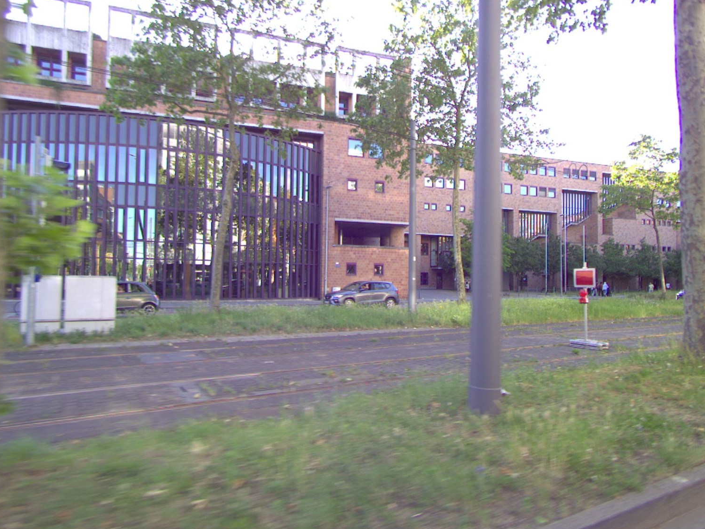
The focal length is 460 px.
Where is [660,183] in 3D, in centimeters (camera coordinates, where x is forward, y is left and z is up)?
(2997, -1972, 499)

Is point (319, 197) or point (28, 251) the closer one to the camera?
point (28, 251)

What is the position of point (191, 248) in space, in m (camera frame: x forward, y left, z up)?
(30.91, 10.77, 1.04)

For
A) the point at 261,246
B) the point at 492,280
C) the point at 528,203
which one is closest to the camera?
the point at 492,280

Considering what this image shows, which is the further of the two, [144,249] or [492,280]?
[144,249]

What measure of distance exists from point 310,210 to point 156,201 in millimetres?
11742

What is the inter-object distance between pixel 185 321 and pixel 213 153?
21449 millimetres

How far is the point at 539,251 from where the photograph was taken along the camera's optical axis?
200 feet

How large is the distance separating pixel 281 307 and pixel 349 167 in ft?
79.3

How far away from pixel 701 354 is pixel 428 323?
932 cm

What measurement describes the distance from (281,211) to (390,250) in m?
9.84

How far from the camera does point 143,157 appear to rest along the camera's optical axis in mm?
30047

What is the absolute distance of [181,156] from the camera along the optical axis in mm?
34971

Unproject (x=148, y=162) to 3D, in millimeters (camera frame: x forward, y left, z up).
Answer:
(35483, 15651, 7504)

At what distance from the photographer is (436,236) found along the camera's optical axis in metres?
70.0

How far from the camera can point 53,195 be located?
117 inches

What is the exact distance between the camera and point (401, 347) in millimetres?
10256

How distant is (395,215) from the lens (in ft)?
128

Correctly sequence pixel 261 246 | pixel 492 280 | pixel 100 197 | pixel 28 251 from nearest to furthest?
pixel 28 251 < pixel 492 280 < pixel 100 197 < pixel 261 246

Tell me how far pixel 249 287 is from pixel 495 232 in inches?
1224

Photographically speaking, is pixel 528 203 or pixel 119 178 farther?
pixel 528 203

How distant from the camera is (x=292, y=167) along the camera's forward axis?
117ft

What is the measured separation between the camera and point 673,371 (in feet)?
20.2
